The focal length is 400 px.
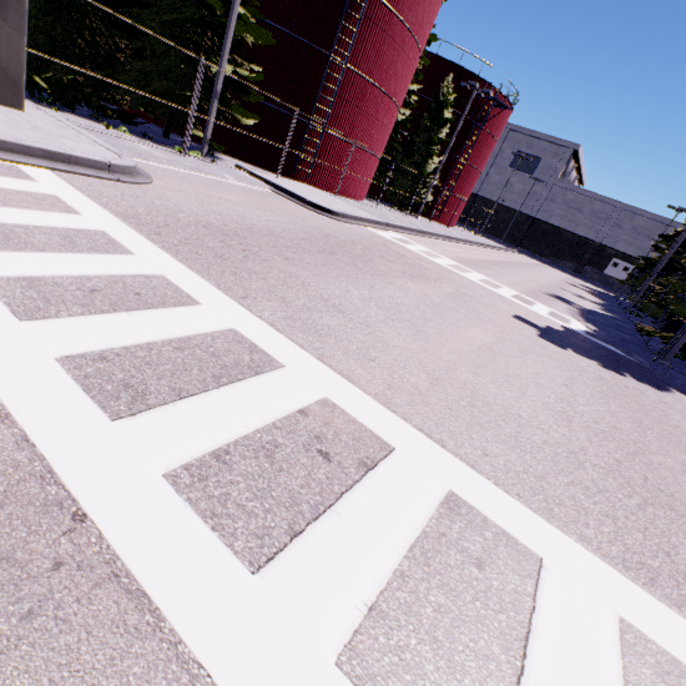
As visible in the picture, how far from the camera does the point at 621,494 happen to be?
4.64 m

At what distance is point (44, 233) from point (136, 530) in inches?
173

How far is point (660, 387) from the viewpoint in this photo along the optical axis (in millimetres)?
11003

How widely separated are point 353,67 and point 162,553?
24608 mm

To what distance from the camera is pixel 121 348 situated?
3.38 metres

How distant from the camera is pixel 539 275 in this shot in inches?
1270

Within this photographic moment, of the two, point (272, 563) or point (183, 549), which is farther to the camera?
point (272, 563)

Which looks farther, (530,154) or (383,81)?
(530,154)

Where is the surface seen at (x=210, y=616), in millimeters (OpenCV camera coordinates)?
(-638, 1311, 1842)

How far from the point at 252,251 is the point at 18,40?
778 centimetres

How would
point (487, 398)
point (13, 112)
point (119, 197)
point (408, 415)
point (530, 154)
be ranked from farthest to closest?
point (530, 154), point (13, 112), point (119, 197), point (487, 398), point (408, 415)

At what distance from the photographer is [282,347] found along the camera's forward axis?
458 centimetres

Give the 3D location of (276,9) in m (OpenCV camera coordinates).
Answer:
(-3.11, -15.31, 18.67)

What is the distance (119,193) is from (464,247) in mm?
24501

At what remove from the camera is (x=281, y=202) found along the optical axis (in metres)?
14.4

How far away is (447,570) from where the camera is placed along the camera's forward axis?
267 cm

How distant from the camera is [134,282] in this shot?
15.0 feet

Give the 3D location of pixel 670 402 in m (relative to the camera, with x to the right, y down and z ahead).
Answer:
(7.76, 1.43, 9.85)

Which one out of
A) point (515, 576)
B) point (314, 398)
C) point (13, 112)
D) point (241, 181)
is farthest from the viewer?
point (241, 181)

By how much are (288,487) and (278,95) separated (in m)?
22.2

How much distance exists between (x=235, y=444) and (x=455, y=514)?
1.84 meters

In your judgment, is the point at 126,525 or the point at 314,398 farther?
the point at 314,398

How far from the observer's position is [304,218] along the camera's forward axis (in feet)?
43.3
